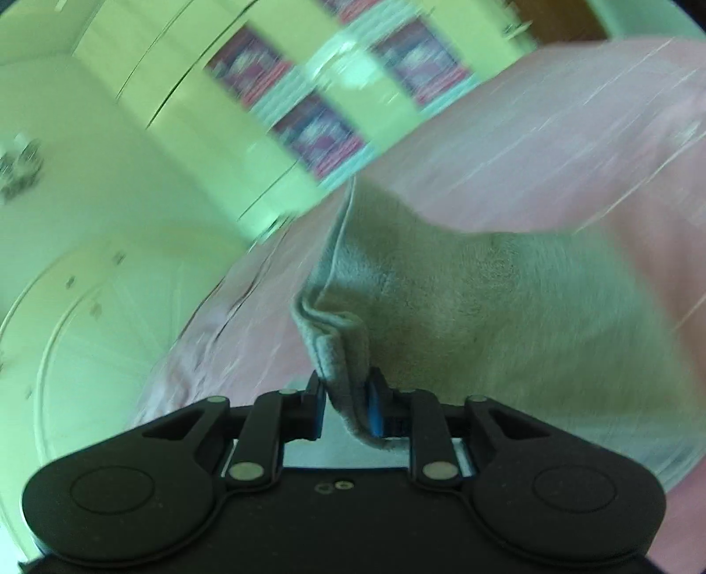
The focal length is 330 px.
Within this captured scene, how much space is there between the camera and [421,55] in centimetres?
142.5

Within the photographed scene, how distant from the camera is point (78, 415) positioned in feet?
2.58

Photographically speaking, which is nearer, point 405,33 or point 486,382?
point 486,382

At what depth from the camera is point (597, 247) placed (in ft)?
0.64

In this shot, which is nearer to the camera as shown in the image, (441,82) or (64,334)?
(64,334)

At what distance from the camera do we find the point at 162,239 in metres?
1.49

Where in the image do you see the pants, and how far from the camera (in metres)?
(486, 318), 0.202 metres

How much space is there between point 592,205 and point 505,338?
0.659ft

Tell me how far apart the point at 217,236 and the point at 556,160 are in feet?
6.13

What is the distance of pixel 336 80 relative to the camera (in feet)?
5.12

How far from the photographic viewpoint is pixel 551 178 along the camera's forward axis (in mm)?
337

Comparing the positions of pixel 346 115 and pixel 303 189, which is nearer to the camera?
pixel 346 115

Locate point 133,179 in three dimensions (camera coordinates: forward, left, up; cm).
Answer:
(148.6, 119.8, 68.7)

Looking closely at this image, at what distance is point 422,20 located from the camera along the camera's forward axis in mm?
1292

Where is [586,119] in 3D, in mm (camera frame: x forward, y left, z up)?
(351, -367, 279)

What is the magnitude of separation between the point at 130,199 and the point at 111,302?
2.147 ft

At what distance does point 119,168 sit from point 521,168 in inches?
75.86

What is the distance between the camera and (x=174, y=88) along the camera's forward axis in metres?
1.57
